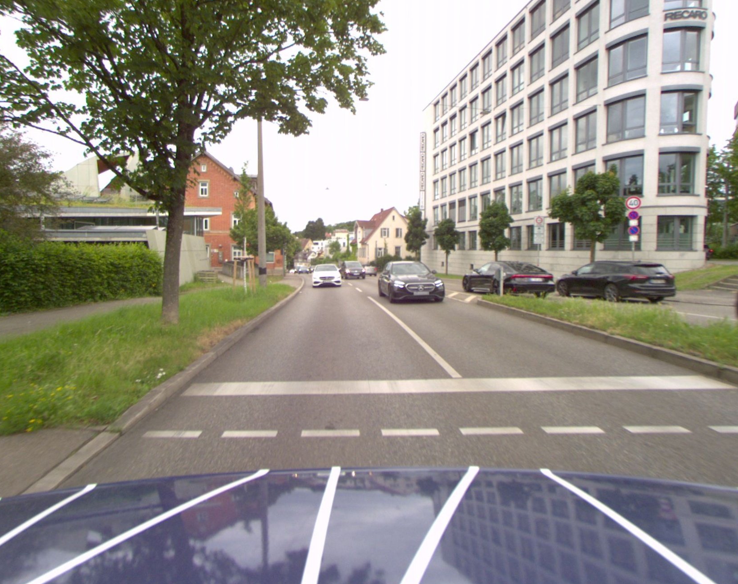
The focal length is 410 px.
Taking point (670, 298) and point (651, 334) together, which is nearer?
point (651, 334)

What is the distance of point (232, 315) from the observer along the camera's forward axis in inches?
403

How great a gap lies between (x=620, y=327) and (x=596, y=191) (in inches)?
719

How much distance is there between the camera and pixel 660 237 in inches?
970

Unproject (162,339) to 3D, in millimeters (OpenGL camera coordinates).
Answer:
(-3840, -864, -7317)

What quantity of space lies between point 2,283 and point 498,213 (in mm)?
31394

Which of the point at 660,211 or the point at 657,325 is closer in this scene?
the point at 657,325

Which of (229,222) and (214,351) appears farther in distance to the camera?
(229,222)

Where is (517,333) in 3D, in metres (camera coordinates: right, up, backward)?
(3.09, -0.84, -8.99)

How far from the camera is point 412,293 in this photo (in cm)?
1506

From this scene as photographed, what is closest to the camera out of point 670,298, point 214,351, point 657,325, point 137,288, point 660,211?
point 214,351

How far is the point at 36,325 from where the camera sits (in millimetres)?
8972

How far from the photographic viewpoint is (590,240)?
2343 centimetres

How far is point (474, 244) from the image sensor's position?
49490mm

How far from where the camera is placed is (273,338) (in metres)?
8.63

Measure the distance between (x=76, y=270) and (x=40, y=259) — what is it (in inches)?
49.8

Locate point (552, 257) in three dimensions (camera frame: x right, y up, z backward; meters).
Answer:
(13.40, 2.68, -31.23)

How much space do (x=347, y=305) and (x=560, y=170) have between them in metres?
22.7

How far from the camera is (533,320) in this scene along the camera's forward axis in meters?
9.90

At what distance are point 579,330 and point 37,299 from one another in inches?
526

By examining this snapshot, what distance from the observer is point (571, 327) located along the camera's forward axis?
864 cm

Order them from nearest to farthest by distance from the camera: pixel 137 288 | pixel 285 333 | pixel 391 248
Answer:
1. pixel 285 333
2. pixel 137 288
3. pixel 391 248

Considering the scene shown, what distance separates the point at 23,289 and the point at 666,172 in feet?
118
